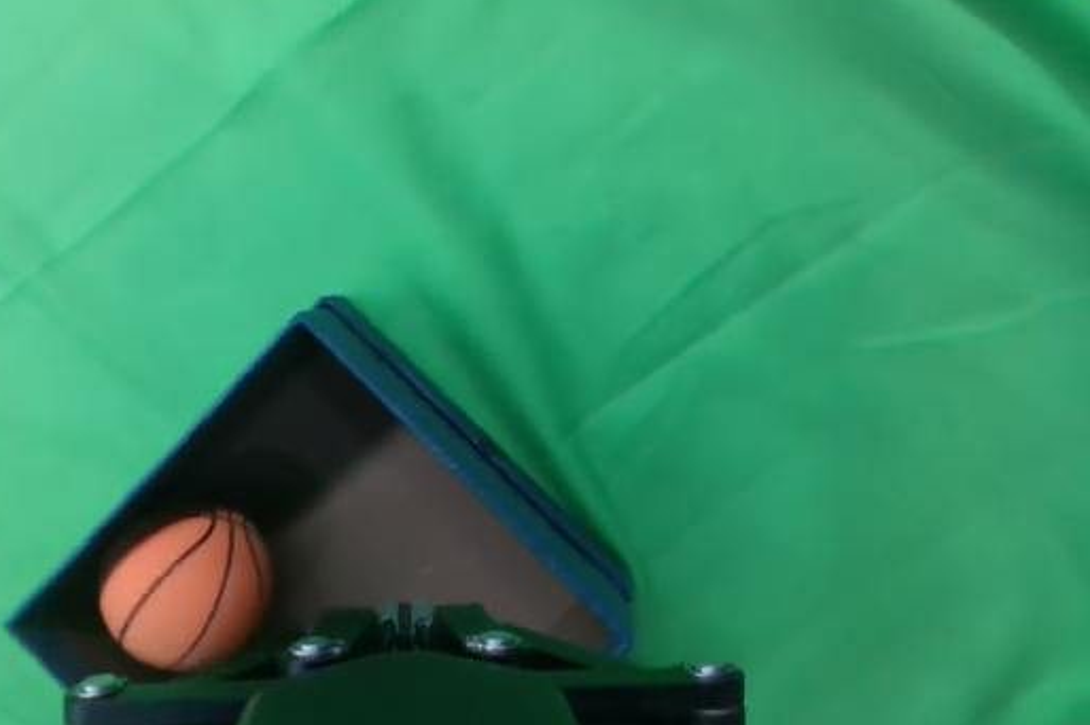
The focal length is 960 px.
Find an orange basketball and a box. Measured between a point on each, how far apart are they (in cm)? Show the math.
Orange basketball: at (187, 586), depth ≈ 32.4 cm
Box: at (399, 514), depth ≈ 37.4 cm
Gap across the image ≈ 7.2 cm
Depth gap = 37.4 - 32.4 = 5.0 cm
Straight-line distance = √(gap across the image² + depth gap²) = √(7.2² + 5.0²) = 8.8 cm
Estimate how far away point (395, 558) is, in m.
0.375
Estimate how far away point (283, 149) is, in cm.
37.1
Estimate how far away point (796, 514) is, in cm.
36.4
